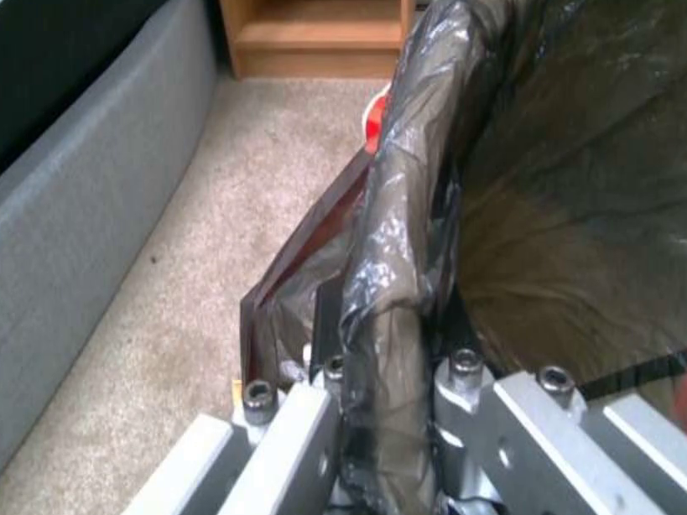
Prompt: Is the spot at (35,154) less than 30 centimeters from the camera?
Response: nope

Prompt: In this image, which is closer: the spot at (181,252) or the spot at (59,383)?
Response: the spot at (59,383)

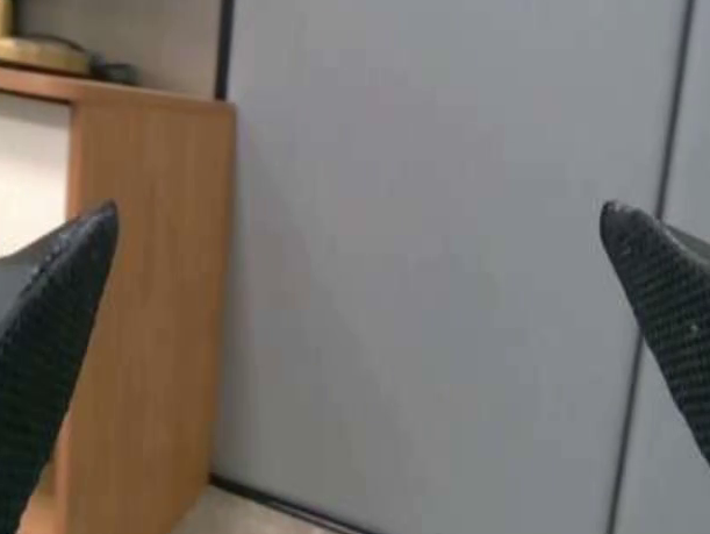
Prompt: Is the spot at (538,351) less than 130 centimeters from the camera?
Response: yep

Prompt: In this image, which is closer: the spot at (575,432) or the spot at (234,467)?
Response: the spot at (575,432)

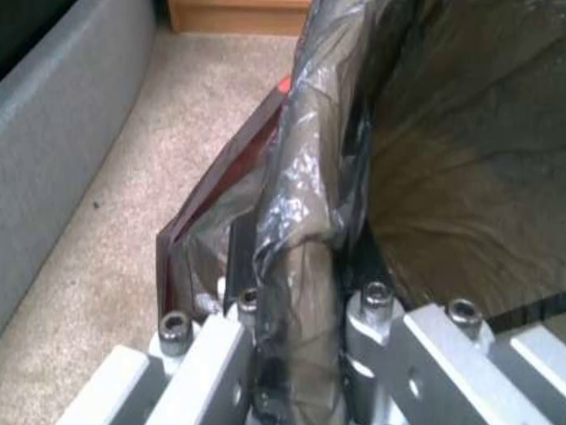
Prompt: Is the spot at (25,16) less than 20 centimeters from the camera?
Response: nope

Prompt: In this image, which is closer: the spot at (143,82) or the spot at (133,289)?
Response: the spot at (133,289)

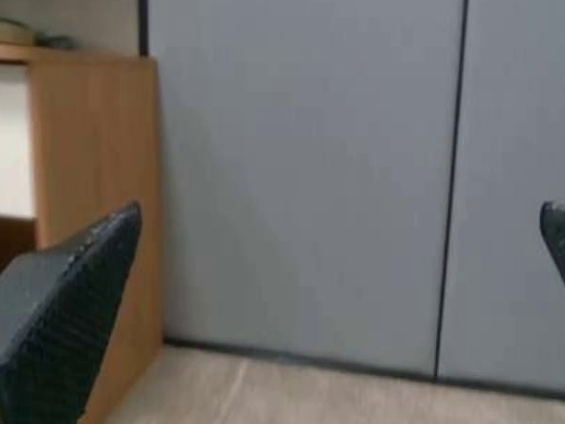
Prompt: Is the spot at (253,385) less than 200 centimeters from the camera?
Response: yep

